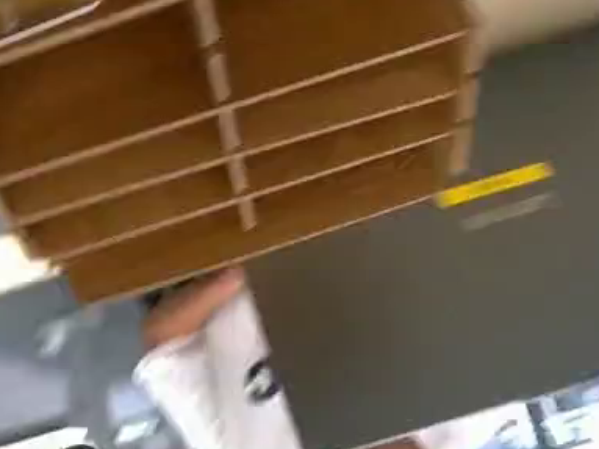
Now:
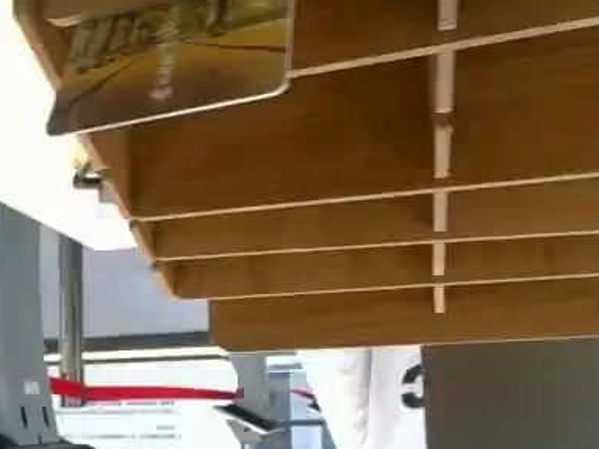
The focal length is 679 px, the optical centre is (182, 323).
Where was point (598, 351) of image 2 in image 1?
[377, 260]
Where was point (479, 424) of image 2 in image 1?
[306, 338]
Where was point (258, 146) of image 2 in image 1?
[80, 106]
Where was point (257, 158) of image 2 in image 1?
[81, 115]
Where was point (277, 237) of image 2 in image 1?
[110, 179]
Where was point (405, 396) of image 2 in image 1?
[254, 393]
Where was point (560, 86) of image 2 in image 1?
[285, 24]
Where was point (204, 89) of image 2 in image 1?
[41, 14]
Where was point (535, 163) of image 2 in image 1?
[282, 76]
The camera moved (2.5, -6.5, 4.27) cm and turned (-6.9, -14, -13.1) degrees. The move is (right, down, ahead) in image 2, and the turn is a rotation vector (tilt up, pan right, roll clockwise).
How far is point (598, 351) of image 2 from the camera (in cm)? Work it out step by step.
In image 1: (377, 260)
Lens distortion: small
With the camera's turn undone = (377, 260) rotated by (6.9, 14, 13.1) degrees = (599, 237)
Disparity in y = 237 - 351 = -114 px
Pixels from centre = 237 - 323 = -86 px
Depth = (focal length * move down - pixels from centre * move ahead) / disparity = (679 * (-6.5) - (-86) * 4.27) / (-114) = (-4413.5 - (-367.22)) / (-114) = -4046.28 / (-114) = 35.5 cm
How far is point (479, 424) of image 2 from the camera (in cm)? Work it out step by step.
In image 1: (306, 338)
Lens distortion: small
With the camera's turn undone = (306, 338) rotated by (6.9, 14, 13.1) degrees = (491, 304)
Disparity in y = 304 - 424 = -120 px
Pixels from centre = 304 - 323 = -19 px
Depth = (focal length * move down - pixels from centre * move ahead) / disparity = (679 * (-6.5) - (-19) * 4.27) / (-120) = (-4413.5 - (-81.13)) / (-120) = -4332.37 / (-120) = 36.1 cm
